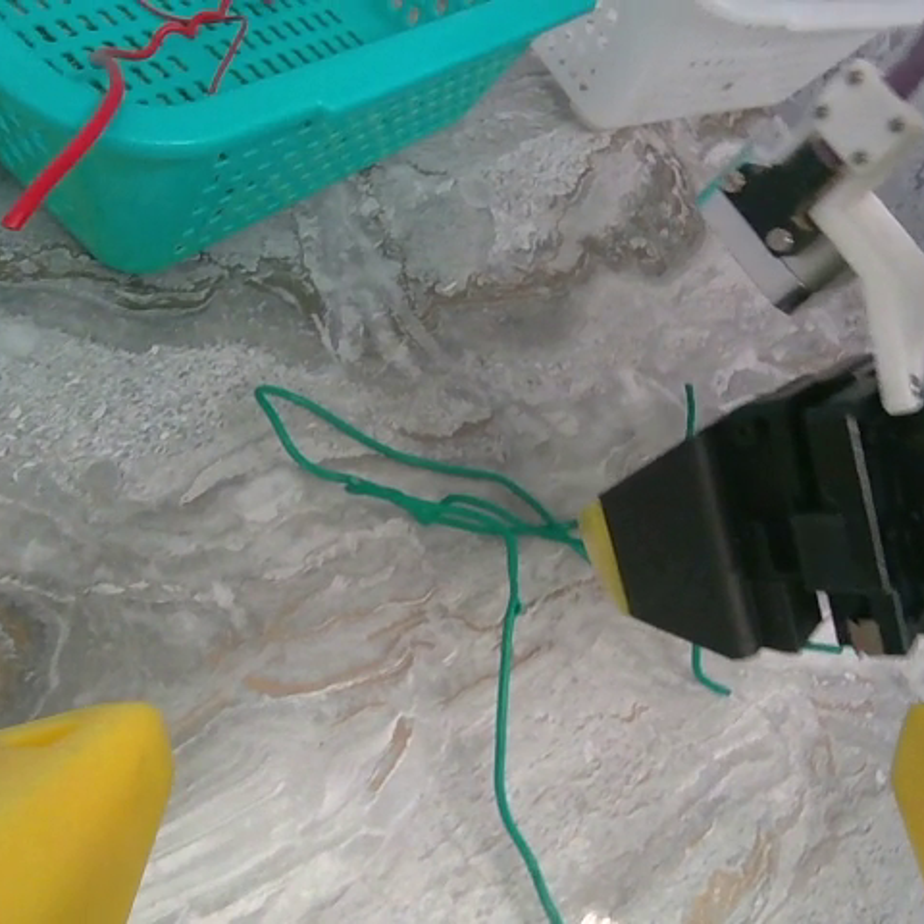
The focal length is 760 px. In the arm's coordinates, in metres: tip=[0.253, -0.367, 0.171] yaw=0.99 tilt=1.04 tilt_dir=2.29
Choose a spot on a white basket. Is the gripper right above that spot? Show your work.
White basket: at (640, 62)
Where the gripper would land: (303, 833)
Offset right in the picture ≈ 0.094 m
Offset up in the picture ≈ 0.326 m
Picture right, in the arm's axes = (cos(yaw), sin(yaw)) = (cos(0.99), sin(0.99)) = (0.549, 0.836)
Picture up, in the arm's axes = (-sin(yaw), cos(yaw)) = (-0.836, 0.549)
Move = offset right × picture right + offset up × picture up = 0.094 × (0.549, 0.836) + 0.326 × (-0.836, 0.549) = (-0.221, 0.258) m
Target = tip + move = (0.253, -0.367) + (-0.221, 0.258) = (0.032, -0.109) m
Length of the move = √((-0.221)² + 0.258²) = 0.340 m
Lined up (within 0.02 m)? 0.340 ≥ 0.02, so no
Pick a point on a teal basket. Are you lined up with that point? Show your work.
Teal basket: at (337, 81)
Where the gripper would land: (303, 833)
Offset right in the picture ≈ -0.038 m (measured in the arm's xy plane; from this camera angle, the point appears right of the landing spot)
Offset up in the picture ≈ 0.170 m
Picture right, in the arm's axes = (cos(yaw), sin(yaw)) = (cos(0.99), sin(0.99)) = (0.549, 0.836)
Picture up, in the arm's axes = (-sin(yaw), cos(yaw)) = (-0.836, 0.549)
Move = offset right × picture right + offset up × picture up = -0.038 × (0.549, 0.836) + 0.170 × (-0.836, 0.549) = (-0.163, 0.062) m
Target = tip + move = (0.253, -0.367) + (-0.163, 0.062) = (0.090, -0.305) m
Length of the move = √((-0.163)² + 0.062²) = 0.174 m
Lined up (within 0.02 m)? 0.174 ≥ 0.02, so no
